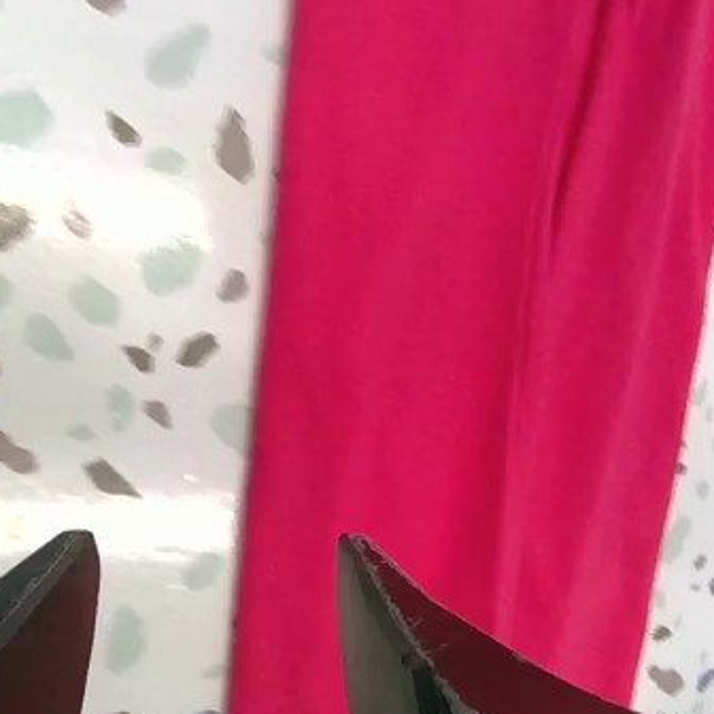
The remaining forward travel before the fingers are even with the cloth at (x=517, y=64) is 20.8 cm.
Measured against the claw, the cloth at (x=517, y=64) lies right.
